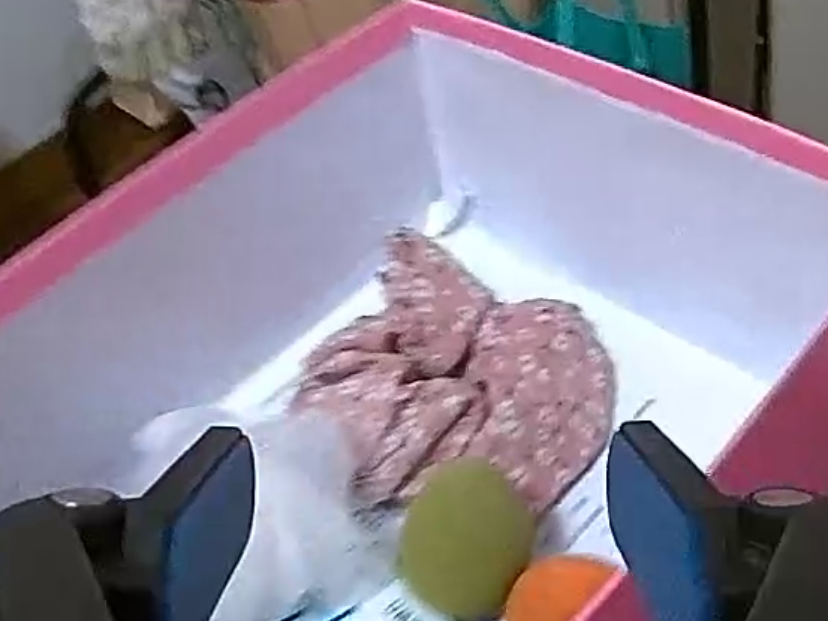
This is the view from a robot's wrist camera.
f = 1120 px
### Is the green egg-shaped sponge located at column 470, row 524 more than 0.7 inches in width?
Yes

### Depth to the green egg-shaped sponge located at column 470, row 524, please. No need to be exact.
12 inches

